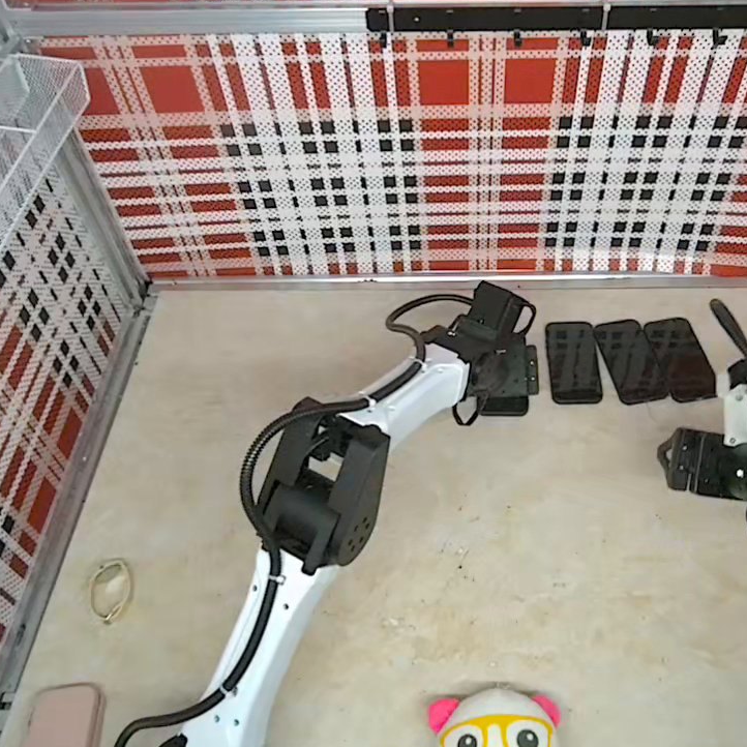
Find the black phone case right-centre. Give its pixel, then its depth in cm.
(628, 352), 112.1 cm
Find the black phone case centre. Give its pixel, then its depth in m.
(572, 346), 1.131 m
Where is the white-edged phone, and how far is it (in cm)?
(680, 354), 115.7 cm
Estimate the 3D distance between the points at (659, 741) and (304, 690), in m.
0.389
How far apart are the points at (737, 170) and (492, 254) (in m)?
0.400
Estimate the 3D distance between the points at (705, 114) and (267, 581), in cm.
83.6
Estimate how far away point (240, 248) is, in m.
1.239
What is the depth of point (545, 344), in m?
1.153
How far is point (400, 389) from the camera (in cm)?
72.5
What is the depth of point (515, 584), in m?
0.914
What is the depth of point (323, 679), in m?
0.852
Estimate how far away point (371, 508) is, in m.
0.670
